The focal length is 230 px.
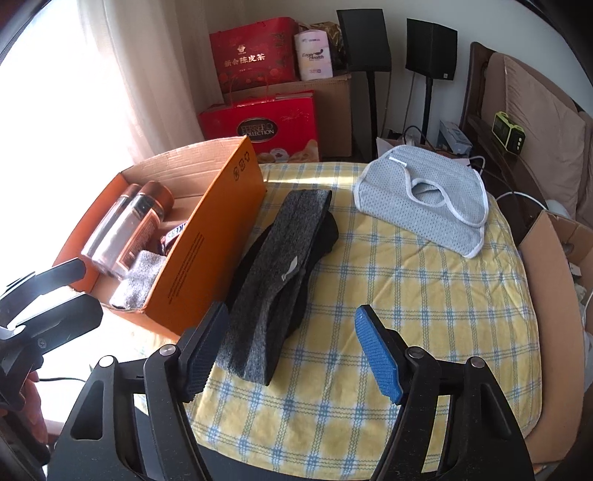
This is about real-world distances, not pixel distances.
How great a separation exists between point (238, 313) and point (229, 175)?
138 mm

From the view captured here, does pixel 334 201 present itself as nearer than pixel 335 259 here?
No

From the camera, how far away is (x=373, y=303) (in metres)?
0.21

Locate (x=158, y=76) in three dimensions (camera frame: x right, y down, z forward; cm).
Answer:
(-27.2, -34.9, 31.1)

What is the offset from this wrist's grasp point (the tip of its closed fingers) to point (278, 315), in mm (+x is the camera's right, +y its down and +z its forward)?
(-12, 25, 65)

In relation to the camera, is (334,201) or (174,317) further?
(334,201)

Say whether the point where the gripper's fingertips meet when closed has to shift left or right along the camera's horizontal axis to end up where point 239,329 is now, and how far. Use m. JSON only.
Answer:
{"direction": "left", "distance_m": 0.045}

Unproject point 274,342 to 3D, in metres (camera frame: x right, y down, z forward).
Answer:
(-0.014, 0.083, 0.183)

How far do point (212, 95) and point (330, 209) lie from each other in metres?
0.57

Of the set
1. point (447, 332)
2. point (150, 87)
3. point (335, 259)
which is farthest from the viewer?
point (150, 87)

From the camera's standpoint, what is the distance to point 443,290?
0.20 metres

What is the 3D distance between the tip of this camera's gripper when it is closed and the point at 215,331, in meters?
0.05

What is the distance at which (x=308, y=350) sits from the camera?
187 mm

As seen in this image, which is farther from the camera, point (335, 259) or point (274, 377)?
point (335, 259)

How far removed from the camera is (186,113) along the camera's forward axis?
423 millimetres

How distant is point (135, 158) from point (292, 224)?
1.099ft

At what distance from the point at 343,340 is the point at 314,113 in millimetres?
521

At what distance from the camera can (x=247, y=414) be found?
0.503 ft

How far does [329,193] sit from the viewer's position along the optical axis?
26.4cm

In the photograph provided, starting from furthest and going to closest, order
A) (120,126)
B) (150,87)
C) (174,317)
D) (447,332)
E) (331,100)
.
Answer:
(331,100) → (150,87) → (120,126) → (447,332) → (174,317)

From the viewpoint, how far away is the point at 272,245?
0.23 m

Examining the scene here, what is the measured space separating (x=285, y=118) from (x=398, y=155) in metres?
0.33

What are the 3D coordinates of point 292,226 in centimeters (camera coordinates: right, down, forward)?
(0.2, -2.1, 25.0)

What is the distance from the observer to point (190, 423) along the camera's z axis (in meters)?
0.15

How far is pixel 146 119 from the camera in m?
0.33

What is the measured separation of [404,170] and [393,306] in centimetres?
20.4

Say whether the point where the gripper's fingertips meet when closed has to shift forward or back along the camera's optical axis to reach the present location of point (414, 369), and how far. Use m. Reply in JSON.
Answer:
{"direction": "back", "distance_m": 0.067}
